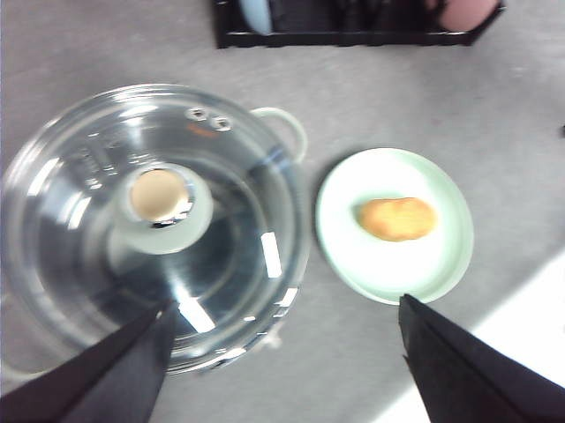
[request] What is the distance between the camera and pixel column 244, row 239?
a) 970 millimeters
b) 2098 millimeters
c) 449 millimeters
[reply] c
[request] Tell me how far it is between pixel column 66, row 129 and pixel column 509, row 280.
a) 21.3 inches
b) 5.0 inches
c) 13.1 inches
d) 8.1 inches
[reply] a
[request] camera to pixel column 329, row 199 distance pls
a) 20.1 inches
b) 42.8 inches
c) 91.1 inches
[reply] a
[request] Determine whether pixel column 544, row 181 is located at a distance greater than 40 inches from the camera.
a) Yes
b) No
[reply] b
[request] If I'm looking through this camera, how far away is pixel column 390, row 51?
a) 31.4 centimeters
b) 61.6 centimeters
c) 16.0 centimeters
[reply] b
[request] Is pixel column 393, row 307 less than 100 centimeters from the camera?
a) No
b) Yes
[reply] b
